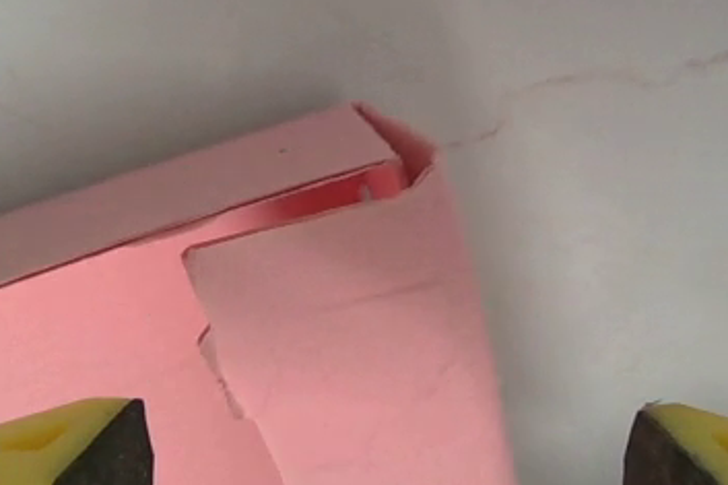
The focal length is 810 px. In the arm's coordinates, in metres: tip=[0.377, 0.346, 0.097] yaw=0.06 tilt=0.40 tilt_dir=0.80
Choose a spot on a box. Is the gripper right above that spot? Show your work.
Box: at (339, 374)
Going straight down, the gripper lands at: (321, 322)
Gap right in the picture: about 0.003 m
Gap up in the picture: about -0.010 m
Picture right, in the arm's axes = (cos(yaw), sin(yaw)) = (cos(0.06), sin(0.06)) = (0.998, 0.060)
Picture up, in the arm's axes = (-sin(yaw), cos(yaw)) = (-0.060, 0.998)
Move = gap right * picture right + gap up * picture up = 0.003 * (0.998, 0.060) + (-0.010) * (-0.060, 0.998) = (0.004, -0.010) m
Target = tip + move = (0.377, 0.346) + (0.004, -0.010) = (0.381, 0.336) m
Length of the move = sqrt(0.004^2 + (-0.010)^2) = 0.011 m
Lined up (within 0.02 m)? 0.011 < 0.02, so yes
